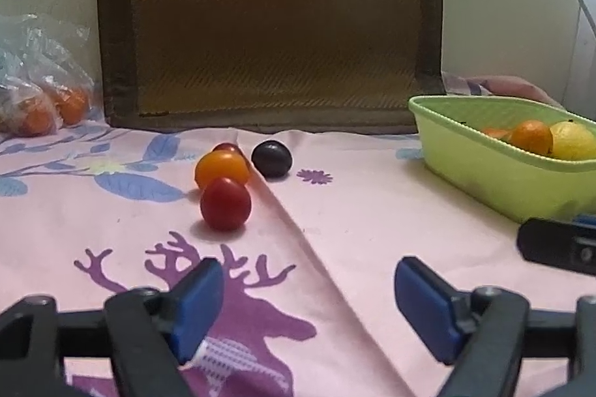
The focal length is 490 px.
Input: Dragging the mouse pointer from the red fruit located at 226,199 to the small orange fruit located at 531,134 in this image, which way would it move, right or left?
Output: Right.
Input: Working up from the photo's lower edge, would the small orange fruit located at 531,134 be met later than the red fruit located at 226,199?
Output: Yes.
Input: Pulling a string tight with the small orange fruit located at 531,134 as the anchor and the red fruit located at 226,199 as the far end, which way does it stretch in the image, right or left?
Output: Left.
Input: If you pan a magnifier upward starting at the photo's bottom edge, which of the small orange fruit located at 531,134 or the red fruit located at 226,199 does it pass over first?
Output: The red fruit.
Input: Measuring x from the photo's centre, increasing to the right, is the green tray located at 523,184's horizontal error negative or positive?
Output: Positive.
